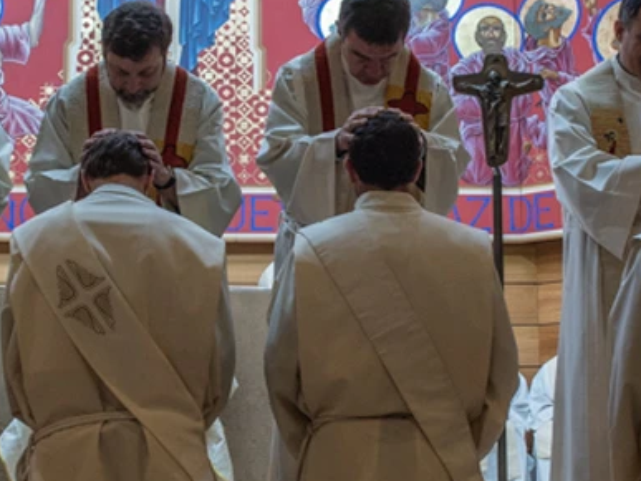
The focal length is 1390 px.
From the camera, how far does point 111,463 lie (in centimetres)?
380

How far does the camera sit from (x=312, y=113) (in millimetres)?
5354

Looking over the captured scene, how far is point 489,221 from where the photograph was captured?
33.4 ft

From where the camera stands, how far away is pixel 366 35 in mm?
4957

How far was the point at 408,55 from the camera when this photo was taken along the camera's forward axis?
5.37 meters

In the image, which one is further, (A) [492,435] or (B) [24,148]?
(B) [24,148]

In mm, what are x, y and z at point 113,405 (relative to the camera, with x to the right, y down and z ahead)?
(-580, 461, 3862)

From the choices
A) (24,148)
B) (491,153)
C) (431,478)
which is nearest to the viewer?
(431,478)

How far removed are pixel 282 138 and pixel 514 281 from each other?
523 centimetres

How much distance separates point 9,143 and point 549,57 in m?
5.61

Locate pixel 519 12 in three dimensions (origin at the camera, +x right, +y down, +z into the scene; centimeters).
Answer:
(150, -172, 1051)

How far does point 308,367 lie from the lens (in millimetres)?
3888

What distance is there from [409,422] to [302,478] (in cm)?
34

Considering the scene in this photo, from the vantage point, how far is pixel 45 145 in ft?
17.5

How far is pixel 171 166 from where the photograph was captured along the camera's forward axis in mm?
5347

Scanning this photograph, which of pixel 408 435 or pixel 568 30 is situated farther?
pixel 568 30

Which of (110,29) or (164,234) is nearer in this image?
(164,234)

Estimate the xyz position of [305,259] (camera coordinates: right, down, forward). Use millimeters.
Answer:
(-43, 54, 3936)

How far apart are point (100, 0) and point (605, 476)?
6547 millimetres

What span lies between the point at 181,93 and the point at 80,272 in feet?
5.50

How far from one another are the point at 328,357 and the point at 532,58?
270 inches

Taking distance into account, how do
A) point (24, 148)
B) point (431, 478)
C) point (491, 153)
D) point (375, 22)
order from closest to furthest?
point (431, 478), point (375, 22), point (491, 153), point (24, 148)

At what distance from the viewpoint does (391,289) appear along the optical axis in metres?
3.90
